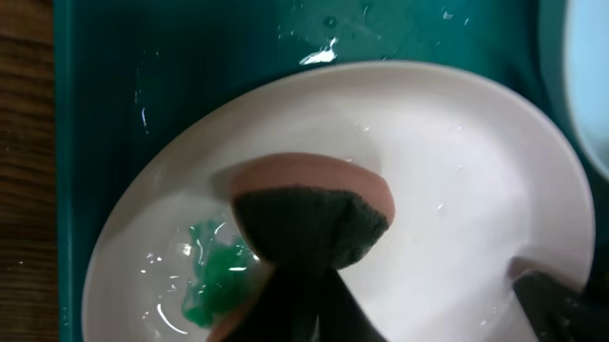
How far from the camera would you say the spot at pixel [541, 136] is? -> Approximately 111 mm.
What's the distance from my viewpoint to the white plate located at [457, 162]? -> Approximately 119 mm.
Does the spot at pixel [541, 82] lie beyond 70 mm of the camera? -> Yes.
